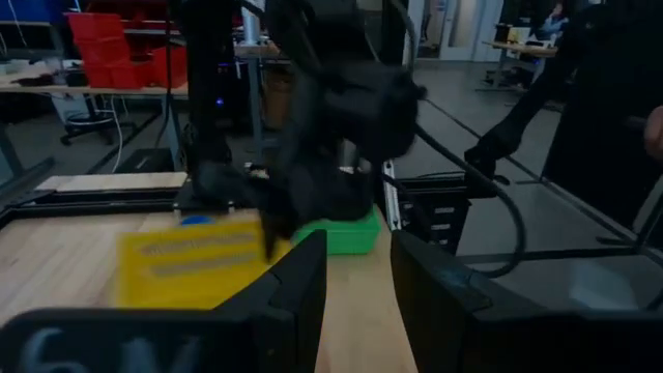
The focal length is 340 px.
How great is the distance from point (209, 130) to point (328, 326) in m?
0.386

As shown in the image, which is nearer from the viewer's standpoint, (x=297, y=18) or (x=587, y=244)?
(x=297, y=18)

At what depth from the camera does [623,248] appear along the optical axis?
2.043 metres

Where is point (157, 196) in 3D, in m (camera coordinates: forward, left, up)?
(0.720, 0.378, -0.014)

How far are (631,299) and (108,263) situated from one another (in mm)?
2213

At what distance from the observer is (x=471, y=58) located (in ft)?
19.239

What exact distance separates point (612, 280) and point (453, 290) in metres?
2.319

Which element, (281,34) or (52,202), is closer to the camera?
(281,34)

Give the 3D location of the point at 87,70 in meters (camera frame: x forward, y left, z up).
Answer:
(1.876, 1.389, 0.672)

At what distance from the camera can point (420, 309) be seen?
8.2cm

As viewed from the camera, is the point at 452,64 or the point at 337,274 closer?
the point at 337,274

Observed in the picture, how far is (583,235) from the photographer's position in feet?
7.053

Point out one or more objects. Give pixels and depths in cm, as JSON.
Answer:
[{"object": "green basket", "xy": [342, 233], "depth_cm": 56.8}]

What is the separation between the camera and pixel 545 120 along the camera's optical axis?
4.427m

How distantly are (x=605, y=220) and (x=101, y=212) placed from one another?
2.823 metres

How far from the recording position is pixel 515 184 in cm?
277.0

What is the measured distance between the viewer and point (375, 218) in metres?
0.609

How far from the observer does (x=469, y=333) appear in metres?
0.060
